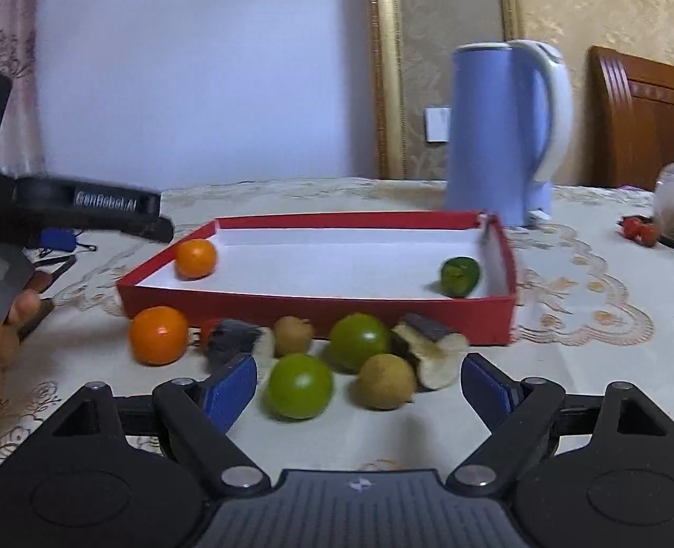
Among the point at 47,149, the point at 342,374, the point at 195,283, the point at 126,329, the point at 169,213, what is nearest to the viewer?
the point at 342,374

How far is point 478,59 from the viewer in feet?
1.350

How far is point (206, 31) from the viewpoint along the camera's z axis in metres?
0.994

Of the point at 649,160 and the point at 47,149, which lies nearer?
the point at 649,160

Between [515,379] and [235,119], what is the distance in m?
1.105

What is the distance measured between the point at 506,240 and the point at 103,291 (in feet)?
1.331

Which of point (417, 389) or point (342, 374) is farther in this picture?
point (342, 374)

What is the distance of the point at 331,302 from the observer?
0.818 ft

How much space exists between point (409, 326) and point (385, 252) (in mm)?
187

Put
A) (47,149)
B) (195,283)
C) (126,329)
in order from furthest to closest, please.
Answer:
(47,149), (195,283), (126,329)

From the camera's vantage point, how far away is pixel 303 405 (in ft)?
0.623

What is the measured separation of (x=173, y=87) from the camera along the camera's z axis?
1.067 m

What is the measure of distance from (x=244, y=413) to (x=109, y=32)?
1390mm

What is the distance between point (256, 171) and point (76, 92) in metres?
0.768

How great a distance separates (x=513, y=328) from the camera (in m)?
0.256

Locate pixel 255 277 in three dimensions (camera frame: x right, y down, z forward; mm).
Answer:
(-79, 3, 377)

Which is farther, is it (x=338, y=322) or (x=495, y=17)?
(x=495, y=17)

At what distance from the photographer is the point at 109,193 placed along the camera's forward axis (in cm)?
16.8

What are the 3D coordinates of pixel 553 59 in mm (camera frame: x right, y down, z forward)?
(234, -235, 341)

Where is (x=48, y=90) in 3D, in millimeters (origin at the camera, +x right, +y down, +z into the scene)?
(-1096, -672, 1075)

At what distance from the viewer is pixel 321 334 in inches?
10.33

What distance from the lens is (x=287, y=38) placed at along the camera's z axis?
992 millimetres

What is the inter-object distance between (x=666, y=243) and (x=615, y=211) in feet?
0.469
